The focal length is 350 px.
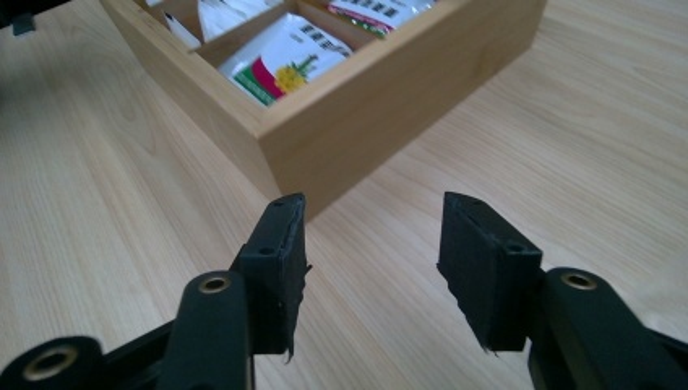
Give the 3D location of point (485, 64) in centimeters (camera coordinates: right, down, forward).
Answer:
(9.5, -8.7, 23.3)

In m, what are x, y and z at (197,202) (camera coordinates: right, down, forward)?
(-0.091, 0.005, 0.219)

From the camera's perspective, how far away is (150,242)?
0.206 meters

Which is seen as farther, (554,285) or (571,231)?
(571,231)

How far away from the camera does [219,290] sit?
0.216 feet

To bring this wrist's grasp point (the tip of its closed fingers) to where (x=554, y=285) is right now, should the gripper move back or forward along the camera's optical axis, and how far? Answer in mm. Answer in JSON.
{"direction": "back", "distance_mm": 48}

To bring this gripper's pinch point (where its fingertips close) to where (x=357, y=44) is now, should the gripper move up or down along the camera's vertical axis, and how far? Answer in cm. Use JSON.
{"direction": "up", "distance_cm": 8.4}

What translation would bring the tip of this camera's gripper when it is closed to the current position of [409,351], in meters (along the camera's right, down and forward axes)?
(0.021, 0.063, 0.044)

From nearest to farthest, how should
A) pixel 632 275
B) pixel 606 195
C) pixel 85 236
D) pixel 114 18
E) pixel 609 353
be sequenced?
pixel 609 353, pixel 632 275, pixel 606 195, pixel 85 236, pixel 114 18

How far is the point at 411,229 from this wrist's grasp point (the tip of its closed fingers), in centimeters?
8.4

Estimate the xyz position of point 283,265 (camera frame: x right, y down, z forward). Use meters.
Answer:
(-0.012, 0.014, 0.071)

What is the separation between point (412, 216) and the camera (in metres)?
0.195

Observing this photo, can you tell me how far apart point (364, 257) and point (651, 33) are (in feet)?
0.916

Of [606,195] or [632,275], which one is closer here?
[632,275]

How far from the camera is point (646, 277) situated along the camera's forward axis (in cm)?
16.4

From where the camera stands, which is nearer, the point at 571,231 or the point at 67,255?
the point at 571,231

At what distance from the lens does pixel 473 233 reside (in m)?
0.080

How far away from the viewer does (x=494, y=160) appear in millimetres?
212

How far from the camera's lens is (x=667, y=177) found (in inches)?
7.56

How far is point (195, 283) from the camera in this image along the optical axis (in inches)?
2.65

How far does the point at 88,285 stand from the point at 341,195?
15.0cm

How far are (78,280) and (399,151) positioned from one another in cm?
20.1

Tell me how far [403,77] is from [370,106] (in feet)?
0.077

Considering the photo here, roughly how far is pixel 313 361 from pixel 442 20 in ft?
0.572

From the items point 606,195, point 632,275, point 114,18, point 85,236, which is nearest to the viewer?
point 632,275

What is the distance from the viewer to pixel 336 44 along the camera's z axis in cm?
18.2

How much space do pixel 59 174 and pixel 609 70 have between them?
0.394 meters
